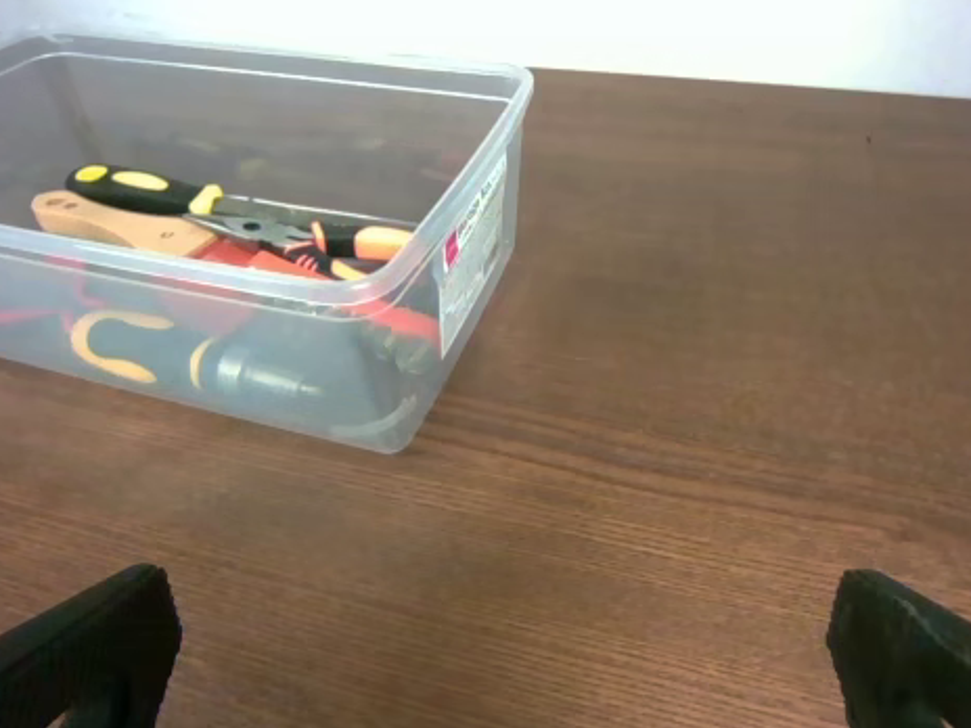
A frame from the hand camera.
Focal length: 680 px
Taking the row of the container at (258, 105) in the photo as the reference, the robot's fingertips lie below it.
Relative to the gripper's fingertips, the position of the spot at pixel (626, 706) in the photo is lower.
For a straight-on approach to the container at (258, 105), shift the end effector 14 centimetres left and 4 centimetres up.
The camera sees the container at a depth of 39 centimetres.
